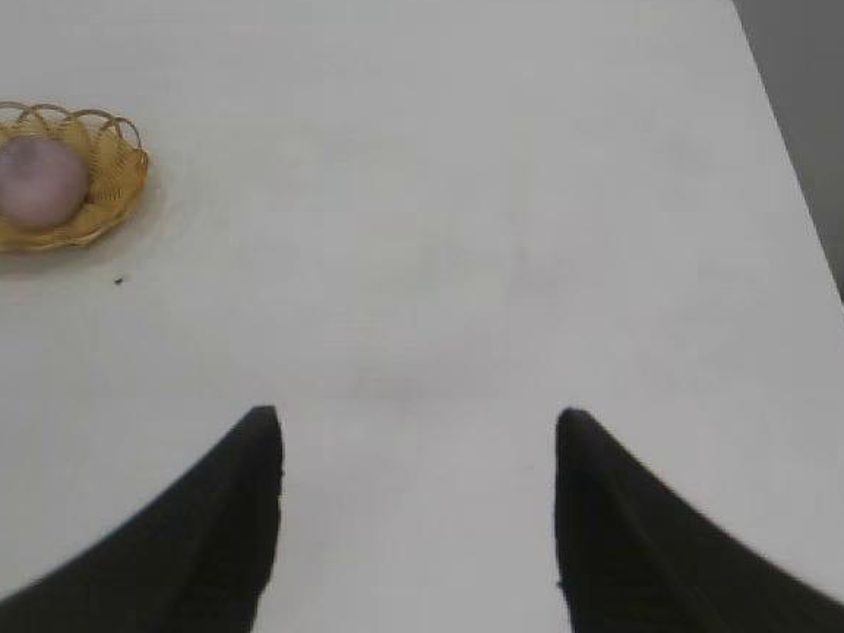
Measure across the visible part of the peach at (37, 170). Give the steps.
True size ≈ 6.3 cm
Opposite edges: (37, 136), (37, 228)
Size in the image = 228 - 136 = 92 px
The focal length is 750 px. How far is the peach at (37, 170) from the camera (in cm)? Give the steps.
Depth = focal length × true size / size in the image = 750 × 6.3 / 92 = 51.4 cm
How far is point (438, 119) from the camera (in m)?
0.587
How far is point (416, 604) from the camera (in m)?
0.387
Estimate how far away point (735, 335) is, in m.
0.479
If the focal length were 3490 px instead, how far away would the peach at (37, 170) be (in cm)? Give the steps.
Depth = focal length × true size / size in the image = 3490 × 6.3 / 92 = 239.0 cm
